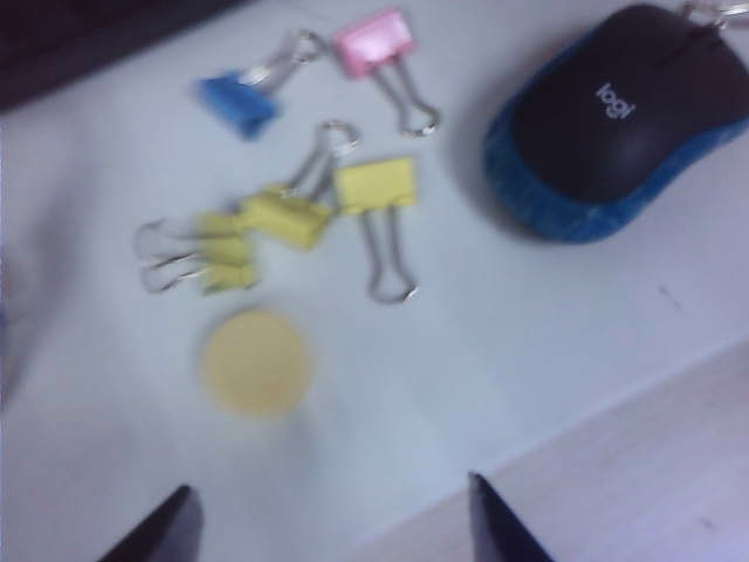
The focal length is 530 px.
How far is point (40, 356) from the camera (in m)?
0.180
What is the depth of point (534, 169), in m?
0.162
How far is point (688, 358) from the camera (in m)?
0.170
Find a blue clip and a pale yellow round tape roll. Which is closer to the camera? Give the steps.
Blue clip: pixel (236, 102), depth ≈ 19.5 cm
Pale yellow round tape roll: pixel (255, 364), depth ≈ 16.5 cm
Comparison: 16.5 < 19.5
Closer to the camera: pale yellow round tape roll
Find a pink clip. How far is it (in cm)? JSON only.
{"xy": [375, 40], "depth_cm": 20.0}
